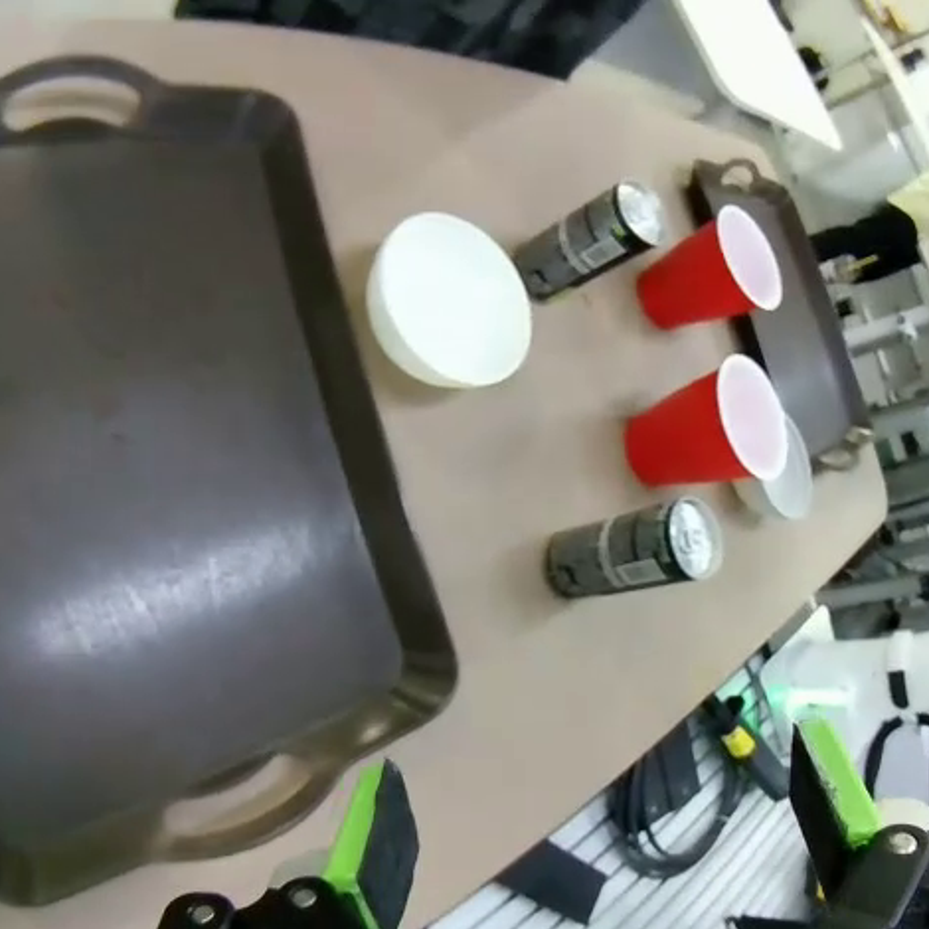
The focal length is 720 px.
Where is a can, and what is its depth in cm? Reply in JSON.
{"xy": [615, 226], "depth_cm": 46.3}
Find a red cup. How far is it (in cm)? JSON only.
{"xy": [720, 271], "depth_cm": 58.1}
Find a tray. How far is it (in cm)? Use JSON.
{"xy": [190, 617], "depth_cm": 31.1}
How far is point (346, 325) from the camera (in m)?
0.39
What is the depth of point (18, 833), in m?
0.22
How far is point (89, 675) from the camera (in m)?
0.27
